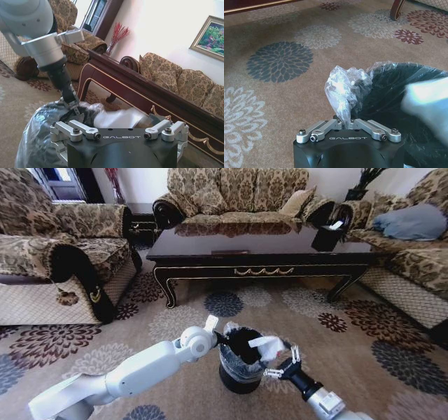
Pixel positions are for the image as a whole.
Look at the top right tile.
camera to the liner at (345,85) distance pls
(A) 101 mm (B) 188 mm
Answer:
B
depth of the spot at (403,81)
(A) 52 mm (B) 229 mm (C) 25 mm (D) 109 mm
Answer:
B
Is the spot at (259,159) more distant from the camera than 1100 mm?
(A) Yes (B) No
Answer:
B
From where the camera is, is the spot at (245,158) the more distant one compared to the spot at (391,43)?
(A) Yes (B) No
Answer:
B
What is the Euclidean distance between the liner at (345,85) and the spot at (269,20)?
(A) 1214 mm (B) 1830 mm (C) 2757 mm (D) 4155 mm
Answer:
A
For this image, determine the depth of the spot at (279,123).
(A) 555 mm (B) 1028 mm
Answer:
A
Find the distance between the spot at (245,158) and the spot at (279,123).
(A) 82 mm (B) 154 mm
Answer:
B
